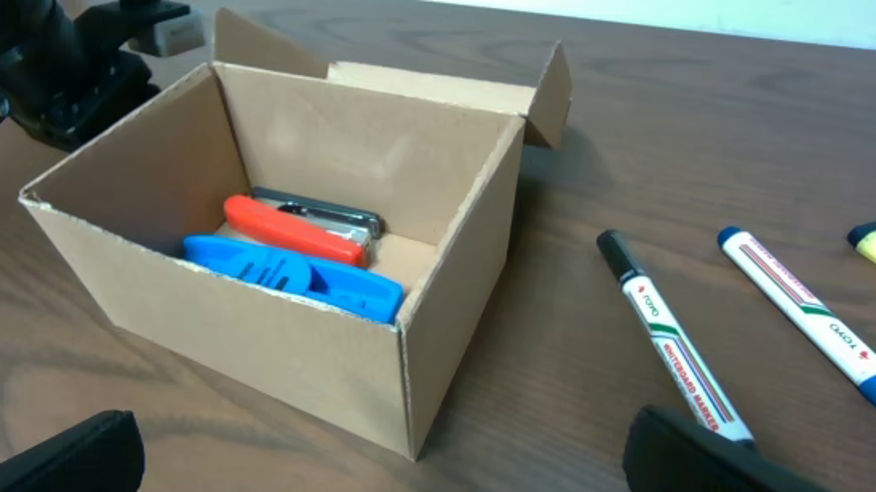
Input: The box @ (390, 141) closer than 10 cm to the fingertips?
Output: no
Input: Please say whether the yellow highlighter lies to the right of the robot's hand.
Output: yes
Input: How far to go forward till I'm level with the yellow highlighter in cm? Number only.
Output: 19.1
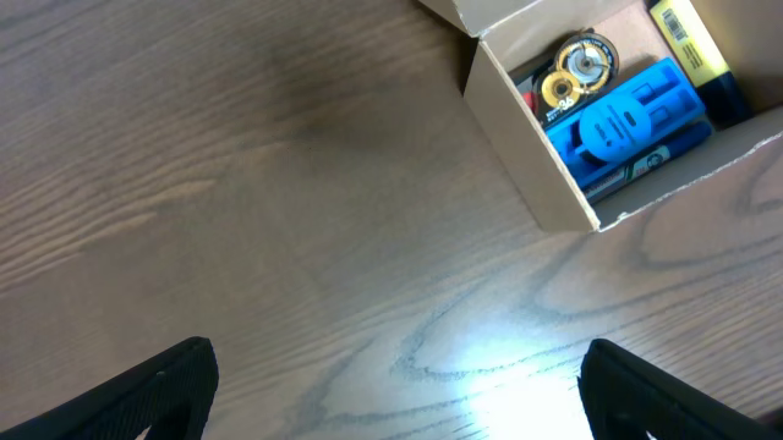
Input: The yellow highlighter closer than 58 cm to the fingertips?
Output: yes
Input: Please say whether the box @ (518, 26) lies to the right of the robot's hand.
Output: yes
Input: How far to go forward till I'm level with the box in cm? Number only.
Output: 20.9
